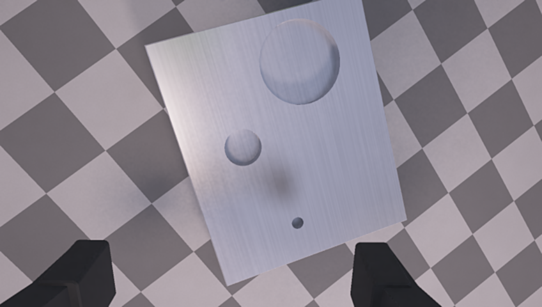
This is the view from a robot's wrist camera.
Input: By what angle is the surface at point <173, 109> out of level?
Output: 0°
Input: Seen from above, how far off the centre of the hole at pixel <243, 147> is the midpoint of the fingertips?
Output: 35 millimetres
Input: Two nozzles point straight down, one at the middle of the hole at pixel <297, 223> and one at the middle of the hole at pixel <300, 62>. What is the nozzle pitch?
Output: 77 millimetres
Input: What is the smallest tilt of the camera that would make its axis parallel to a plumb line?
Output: 15°
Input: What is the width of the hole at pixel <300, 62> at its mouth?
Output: 38 millimetres
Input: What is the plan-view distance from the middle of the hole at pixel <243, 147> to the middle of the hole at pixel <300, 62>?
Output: 47 millimetres
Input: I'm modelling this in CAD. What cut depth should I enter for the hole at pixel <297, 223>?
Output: 5 millimetres
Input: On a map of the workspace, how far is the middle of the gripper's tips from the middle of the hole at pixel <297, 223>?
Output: 37 millimetres
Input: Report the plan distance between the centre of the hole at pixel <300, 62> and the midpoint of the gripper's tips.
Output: 81 millimetres
